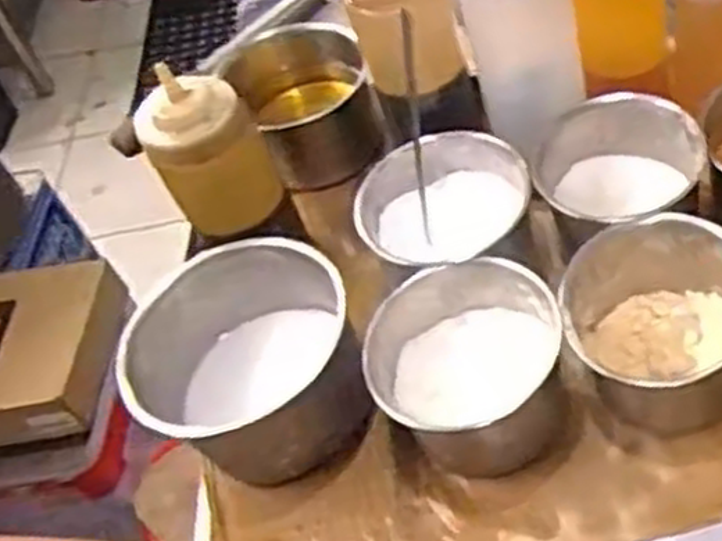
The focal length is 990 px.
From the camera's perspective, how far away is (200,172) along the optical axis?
2.671 feet

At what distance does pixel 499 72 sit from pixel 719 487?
333 millimetres

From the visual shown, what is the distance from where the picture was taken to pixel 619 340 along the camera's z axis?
2.200 feet

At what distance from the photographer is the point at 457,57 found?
0.718m

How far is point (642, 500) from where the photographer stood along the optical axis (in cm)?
60.8

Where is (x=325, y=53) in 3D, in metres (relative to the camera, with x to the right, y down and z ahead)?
(-0.026, -0.185, 0.859)

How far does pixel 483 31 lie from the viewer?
26.82 inches

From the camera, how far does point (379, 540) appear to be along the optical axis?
2.179 ft

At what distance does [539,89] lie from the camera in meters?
0.738

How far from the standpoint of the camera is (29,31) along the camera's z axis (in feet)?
7.291

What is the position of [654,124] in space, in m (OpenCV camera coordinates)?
(0.218, -0.108, 0.707)

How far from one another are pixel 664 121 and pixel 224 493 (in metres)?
0.386

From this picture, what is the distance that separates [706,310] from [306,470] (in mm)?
283

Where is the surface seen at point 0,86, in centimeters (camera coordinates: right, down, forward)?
(-72.1, -40.0, 231.5)

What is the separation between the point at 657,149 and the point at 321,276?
264 millimetres

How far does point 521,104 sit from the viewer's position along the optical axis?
756 mm
